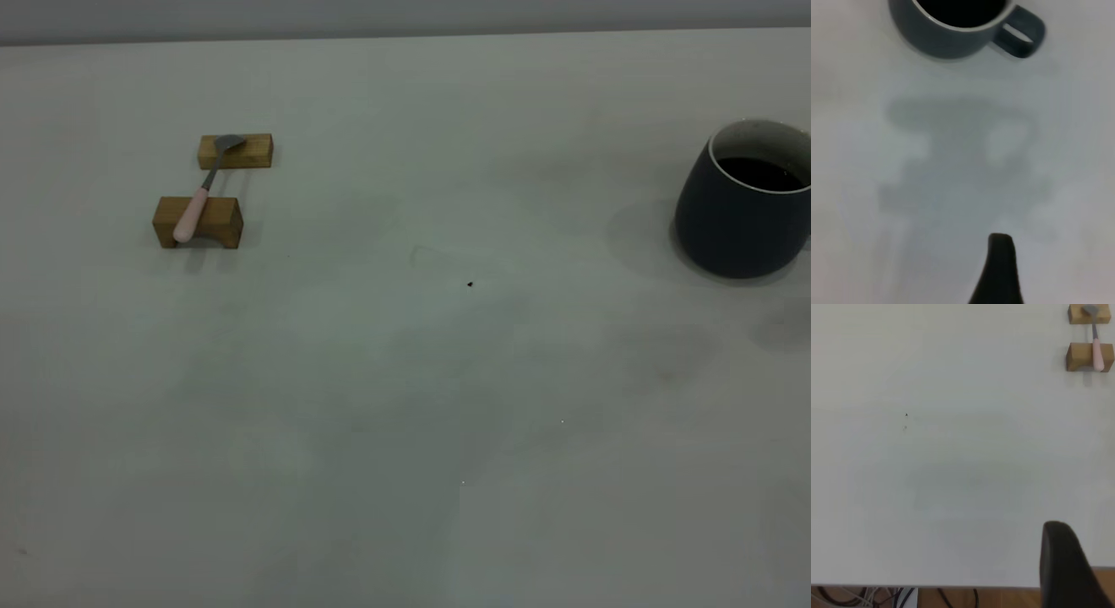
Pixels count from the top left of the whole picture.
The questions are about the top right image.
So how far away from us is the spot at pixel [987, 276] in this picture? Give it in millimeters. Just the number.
94
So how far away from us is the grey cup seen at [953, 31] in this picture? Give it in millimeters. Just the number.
256
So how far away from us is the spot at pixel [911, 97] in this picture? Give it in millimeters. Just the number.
340
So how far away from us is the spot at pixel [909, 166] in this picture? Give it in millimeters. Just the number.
343
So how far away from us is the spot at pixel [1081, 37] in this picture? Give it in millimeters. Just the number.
373
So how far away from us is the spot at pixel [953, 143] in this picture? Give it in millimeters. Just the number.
351
